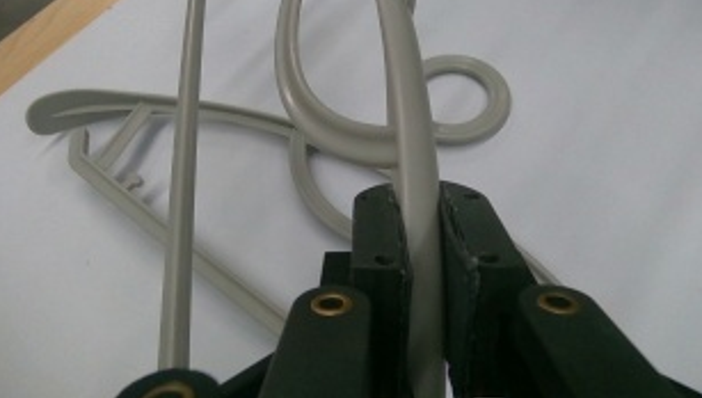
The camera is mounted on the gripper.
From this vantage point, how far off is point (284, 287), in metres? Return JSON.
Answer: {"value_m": 0.242}
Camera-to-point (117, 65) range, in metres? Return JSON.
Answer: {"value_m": 0.348}
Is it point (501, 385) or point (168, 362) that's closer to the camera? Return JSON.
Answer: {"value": "point (501, 385)"}
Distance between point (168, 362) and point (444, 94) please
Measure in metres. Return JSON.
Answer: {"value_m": 0.201}
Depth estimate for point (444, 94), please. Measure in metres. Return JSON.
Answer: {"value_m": 0.284}
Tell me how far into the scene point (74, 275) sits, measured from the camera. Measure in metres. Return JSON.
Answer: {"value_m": 0.268}
